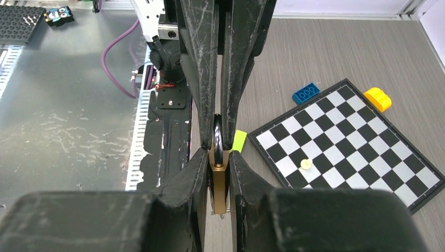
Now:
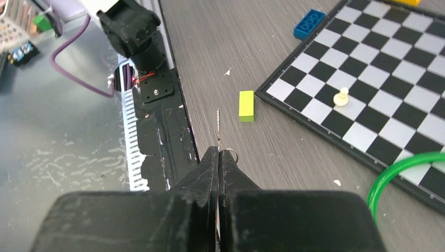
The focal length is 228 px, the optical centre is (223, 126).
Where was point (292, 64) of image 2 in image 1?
[282, 122]
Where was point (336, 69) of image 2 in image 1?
[311, 139]
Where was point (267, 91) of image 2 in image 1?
[257, 137]
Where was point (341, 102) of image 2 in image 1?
[305, 166]
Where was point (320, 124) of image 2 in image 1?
[285, 177]
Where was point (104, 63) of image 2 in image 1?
[131, 57]
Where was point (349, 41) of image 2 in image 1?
[328, 121]
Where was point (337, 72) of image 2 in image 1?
[311, 142]
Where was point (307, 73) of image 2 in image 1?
[290, 134]
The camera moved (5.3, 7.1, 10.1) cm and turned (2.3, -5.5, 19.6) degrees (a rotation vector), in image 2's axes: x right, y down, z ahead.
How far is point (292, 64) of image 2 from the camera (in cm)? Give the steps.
In image 1: (282, 122)
Lens distortion: small
Corrected for the turn = (282, 122) rotated by (-2.3, 5.5, -19.6) degrees = (302, 107)
Shift in y = 107 - 64 = 43 px
Pixels from centre = 107 - 126 = -19 px
Depth = (focal length * move down - pixels from centre * move ahead) / shift = (228 * 7.1 - (-19) * 10.1) / 43 = (1618.8 - (-191.9)) / 43 = 1810.7 / 43 = 42.1 cm
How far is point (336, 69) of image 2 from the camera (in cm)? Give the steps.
In image 1: (311, 139)
Lens distortion: small
Corrected for the turn = (311, 139) rotated by (-2.3, 5.5, -19.6) degrees = (338, 113)
Shift in y = 113 - 69 = 44 px
Pixels from centre = 113 - 126 = -13 px
Depth = (focal length * move down - pixels from centre * move ahead) / shift = (228 * 7.1 - (-13) * 10.1) / 44 = (1618.8 - (-131.3)) / 44 = 1750.1 / 44 = 39.8 cm
